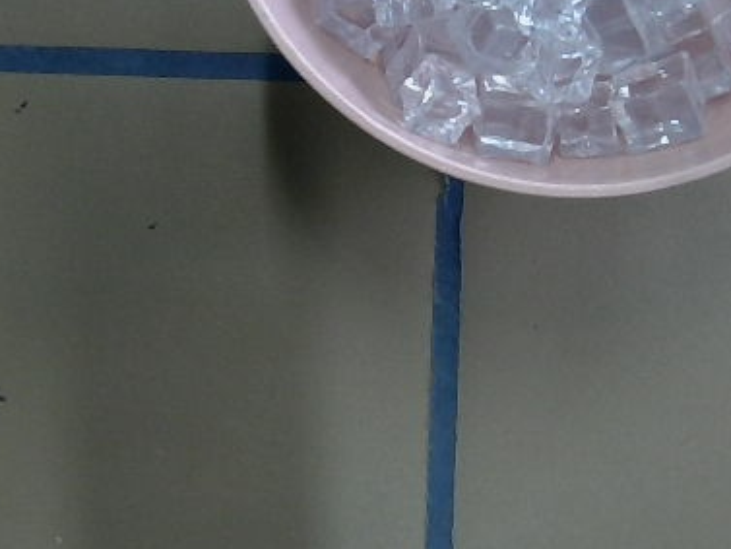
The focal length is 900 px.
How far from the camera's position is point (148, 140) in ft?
1.117

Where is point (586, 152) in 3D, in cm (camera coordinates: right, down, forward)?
(7.0, -3.9, 27.8)

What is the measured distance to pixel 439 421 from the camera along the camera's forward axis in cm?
33.9

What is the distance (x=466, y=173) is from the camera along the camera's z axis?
0.813 feet

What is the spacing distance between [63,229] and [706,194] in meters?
0.241

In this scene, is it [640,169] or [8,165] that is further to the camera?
[8,165]

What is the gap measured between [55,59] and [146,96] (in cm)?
3.7

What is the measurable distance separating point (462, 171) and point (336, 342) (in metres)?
0.113

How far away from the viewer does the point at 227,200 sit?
34.0 centimetres

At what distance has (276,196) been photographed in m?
0.338

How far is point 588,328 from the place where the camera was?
0.333 m

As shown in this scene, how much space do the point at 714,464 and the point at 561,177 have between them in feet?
0.491

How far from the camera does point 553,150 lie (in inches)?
10.94

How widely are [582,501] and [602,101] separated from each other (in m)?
0.153

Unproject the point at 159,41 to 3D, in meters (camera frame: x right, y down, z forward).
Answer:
(-0.077, -0.087, 0.338)

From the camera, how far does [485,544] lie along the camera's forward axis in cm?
34.0

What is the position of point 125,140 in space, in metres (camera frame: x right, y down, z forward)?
(-0.089, -0.050, 0.341)

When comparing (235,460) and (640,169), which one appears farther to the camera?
(235,460)

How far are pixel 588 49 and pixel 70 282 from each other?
0.207 m

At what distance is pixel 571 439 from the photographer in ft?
1.101

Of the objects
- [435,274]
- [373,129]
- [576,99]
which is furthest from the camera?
[435,274]

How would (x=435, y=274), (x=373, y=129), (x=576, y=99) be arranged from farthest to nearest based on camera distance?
(x=435, y=274) > (x=576, y=99) > (x=373, y=129)

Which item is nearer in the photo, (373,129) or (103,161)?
(373,129)
